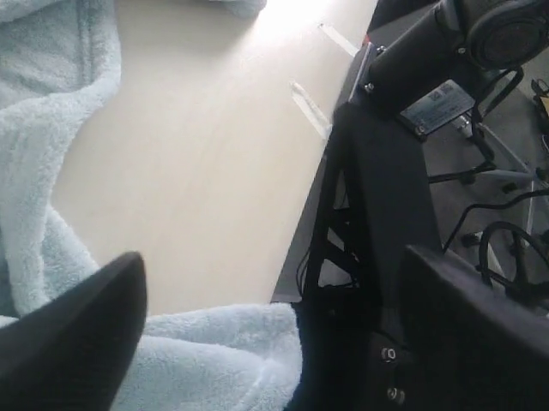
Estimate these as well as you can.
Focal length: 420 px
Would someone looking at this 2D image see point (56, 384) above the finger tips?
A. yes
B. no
B
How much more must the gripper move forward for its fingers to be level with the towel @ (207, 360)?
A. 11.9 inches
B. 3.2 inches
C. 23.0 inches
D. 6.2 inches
B
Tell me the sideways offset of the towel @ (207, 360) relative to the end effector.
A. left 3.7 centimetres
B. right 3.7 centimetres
A
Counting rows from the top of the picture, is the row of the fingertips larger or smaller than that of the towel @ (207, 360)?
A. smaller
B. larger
A
